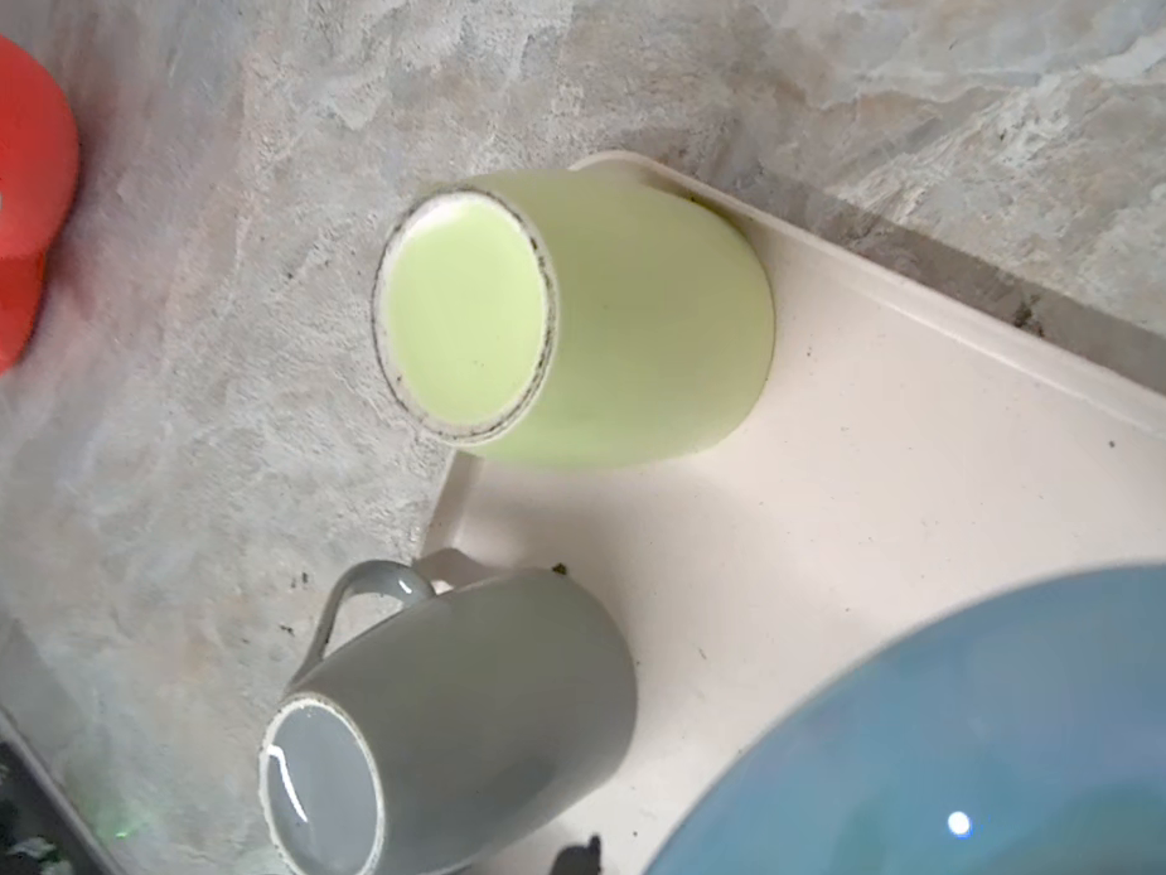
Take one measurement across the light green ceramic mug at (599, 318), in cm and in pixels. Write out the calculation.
True span: about 11.8 cm
Edge pixels: (373, 318), (773, 318)
Span in pixels = 773 - 373 = 400 px
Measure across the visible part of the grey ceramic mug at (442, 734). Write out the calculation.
True span: about 11.5 cm
Edge pixels: (270, 724), (627, 746)
Span in pixels = sqrt((627 - 270)^2 + (746 - 724)^2) = 358 px
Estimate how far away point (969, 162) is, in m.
0.245
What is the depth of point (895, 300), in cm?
25.2
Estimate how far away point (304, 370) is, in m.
0.391
